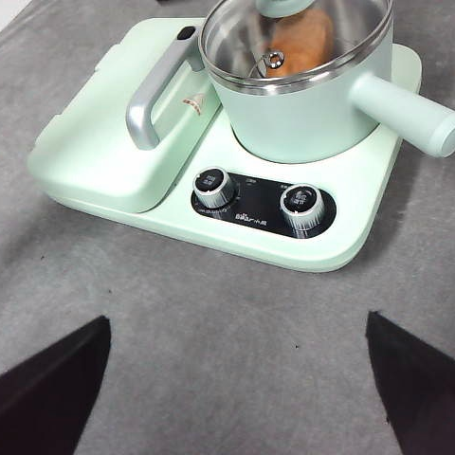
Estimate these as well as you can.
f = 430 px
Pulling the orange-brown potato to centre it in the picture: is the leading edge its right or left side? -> left
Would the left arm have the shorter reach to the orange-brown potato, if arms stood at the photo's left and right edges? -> no
